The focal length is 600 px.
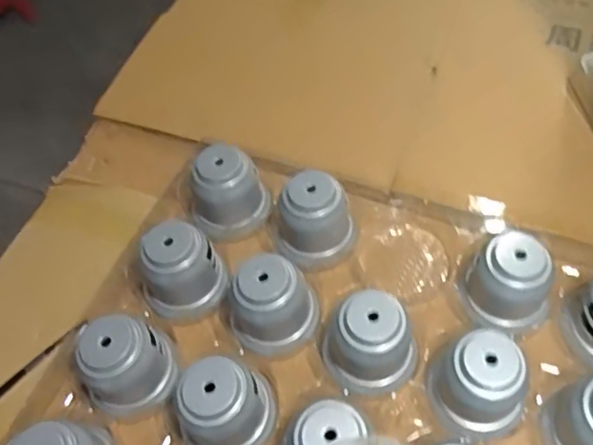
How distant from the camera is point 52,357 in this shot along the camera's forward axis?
62.5 centimetres

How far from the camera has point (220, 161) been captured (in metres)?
0.635

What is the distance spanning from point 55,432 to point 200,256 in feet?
0.651

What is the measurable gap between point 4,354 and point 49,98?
1622 mm

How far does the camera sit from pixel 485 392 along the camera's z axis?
493mm

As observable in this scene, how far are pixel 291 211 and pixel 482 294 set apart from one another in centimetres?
20.6

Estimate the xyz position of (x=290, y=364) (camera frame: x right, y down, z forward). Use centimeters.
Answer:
(-0.6, 14.1, 59.6)

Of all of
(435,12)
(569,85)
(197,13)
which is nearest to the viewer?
(569,85)

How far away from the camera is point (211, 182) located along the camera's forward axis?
62.5cm

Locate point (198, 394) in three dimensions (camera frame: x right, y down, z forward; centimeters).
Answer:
(-8.1, 14.3, 50.4)

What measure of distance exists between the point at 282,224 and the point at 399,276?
5.52 inches

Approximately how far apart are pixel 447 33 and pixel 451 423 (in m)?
0.729

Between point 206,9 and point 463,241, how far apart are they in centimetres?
50.8

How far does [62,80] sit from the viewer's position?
80.89 inches

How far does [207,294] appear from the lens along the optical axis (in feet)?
2.039

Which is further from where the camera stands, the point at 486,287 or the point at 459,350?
the point at 486,287

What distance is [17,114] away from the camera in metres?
2.055

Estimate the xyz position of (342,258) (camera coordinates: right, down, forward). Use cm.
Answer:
(5.0, 4.0, 64.9)

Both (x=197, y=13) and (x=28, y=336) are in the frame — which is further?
(x=197, y=13)

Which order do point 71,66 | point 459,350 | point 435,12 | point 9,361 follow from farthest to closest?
point 71,66
point 435,12
point 9,361
point 459,350

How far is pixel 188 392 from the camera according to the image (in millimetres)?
504

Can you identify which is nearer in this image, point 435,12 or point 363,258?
point 363,258

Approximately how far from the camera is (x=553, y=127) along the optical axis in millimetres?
793
